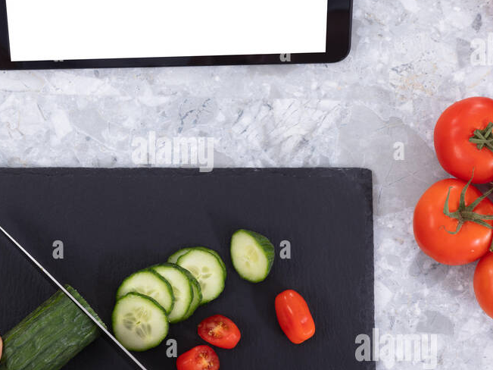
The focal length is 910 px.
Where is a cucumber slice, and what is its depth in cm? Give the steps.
Location: (139, 322)
Endpoints: (117, 299), (159, 343)
Apparent size = √((159 - 117)² + (343 - 299)²) = 61 px
Physical size ≈ 4.1 cm
Depth = focal length × physical size / apparent size = 910 × 4.1 / 61 = 61.2 cm
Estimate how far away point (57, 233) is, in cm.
64.7
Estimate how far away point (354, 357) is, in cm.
64.0
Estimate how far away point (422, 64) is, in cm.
65.6
